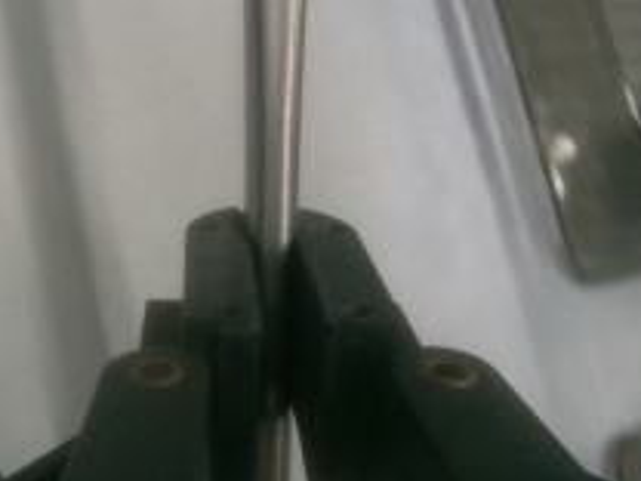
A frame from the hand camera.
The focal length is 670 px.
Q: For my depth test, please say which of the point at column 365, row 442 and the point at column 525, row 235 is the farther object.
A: The point at column 525, row 235.
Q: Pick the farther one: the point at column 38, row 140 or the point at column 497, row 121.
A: The point at column 497, row 121.
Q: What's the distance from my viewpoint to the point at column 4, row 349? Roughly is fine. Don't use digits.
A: Twelve centimetres.
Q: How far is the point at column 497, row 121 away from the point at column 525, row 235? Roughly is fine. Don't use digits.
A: Four centimetres.
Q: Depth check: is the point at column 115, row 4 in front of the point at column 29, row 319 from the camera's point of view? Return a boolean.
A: False
